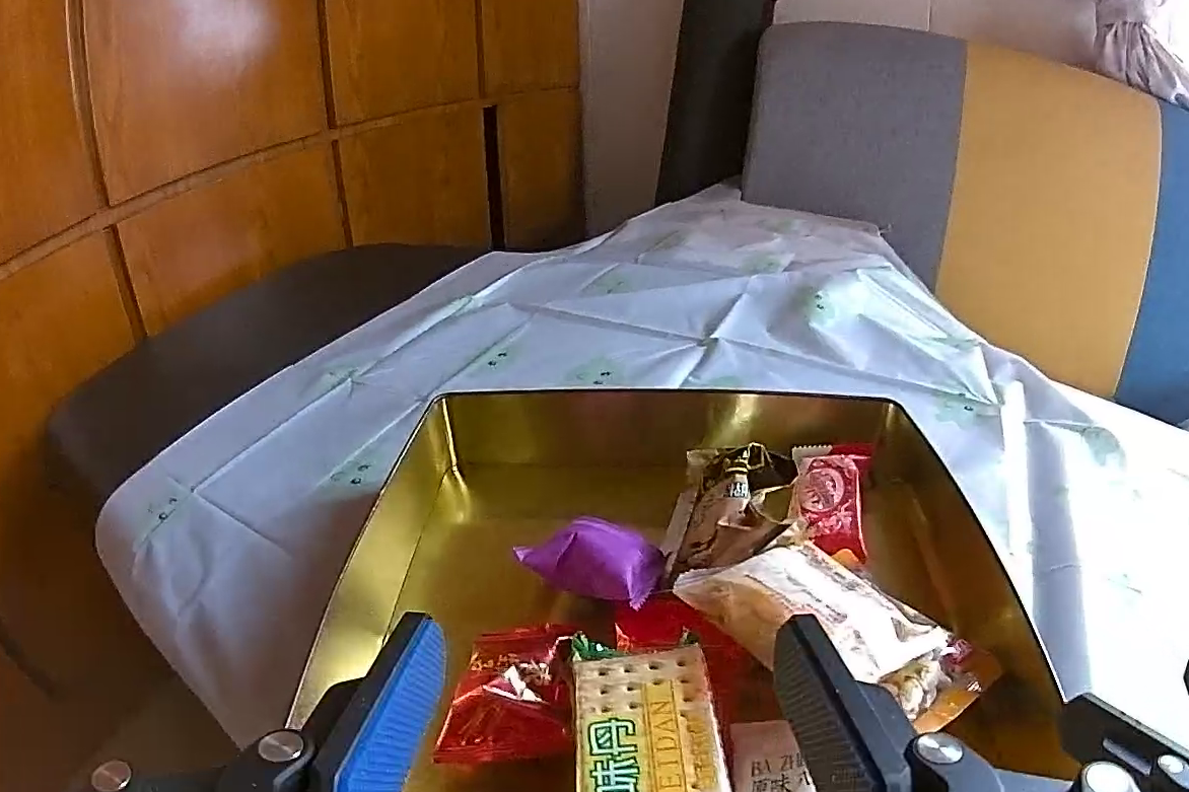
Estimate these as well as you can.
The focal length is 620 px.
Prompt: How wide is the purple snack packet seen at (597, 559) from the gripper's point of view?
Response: approx. 3 centimetres

